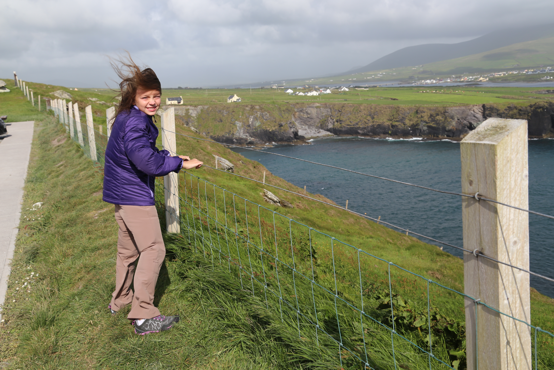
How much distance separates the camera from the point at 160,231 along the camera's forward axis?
408 cm

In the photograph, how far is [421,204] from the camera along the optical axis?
167ft

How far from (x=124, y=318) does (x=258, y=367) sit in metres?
1.79

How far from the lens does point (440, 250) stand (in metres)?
25.6

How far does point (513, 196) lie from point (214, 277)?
3.47 meters

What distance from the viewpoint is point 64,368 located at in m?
3.61

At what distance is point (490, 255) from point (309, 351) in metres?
1.91

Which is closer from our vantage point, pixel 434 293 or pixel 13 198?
pixel 13 198

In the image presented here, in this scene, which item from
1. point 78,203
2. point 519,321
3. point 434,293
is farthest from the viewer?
point 434,293

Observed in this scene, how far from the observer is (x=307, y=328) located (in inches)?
140

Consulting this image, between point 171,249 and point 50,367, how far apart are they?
6.55 ft

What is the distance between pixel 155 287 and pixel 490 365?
3.81 meters

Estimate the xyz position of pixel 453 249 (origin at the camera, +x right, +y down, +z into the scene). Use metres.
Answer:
(18.55, 6.78, 38.81)

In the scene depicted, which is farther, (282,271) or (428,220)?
(428,220)

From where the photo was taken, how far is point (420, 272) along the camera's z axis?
17.6 meters

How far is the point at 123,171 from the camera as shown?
375cm

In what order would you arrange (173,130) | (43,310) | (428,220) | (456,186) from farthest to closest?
(456,186), (428,220), (173,130), (43,310)

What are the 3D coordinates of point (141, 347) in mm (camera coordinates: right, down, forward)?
(-1377, 1653, 3746)

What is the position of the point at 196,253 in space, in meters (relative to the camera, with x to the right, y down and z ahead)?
(-1.11, 0.94, 5.07)

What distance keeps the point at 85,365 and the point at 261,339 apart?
1.76 metres

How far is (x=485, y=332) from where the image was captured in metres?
2.06

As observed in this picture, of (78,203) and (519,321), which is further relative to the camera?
(78,203)

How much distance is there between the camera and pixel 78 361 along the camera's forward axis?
12.1 feet
